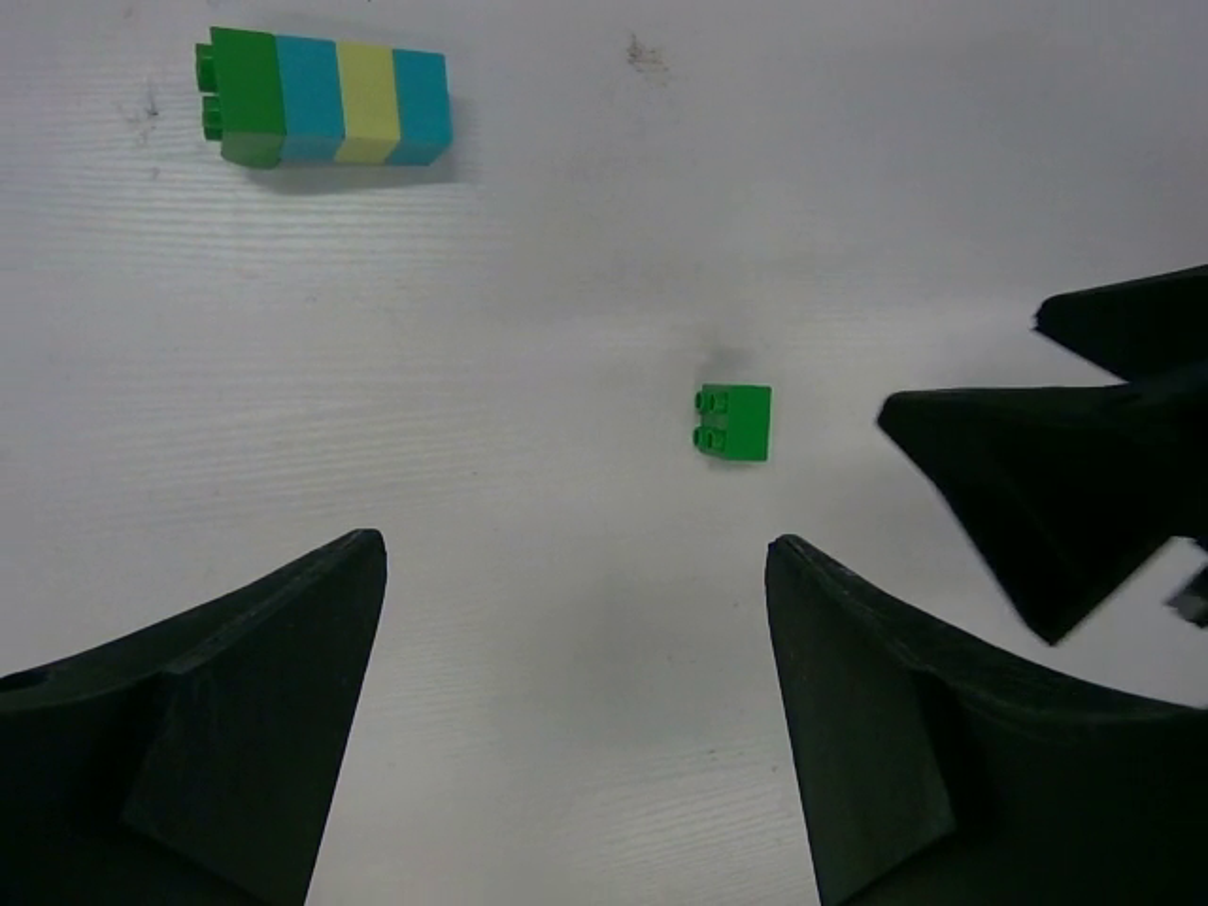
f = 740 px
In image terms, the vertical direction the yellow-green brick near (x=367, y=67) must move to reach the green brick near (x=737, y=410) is down.
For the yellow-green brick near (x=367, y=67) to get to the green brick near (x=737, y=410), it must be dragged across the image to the right.
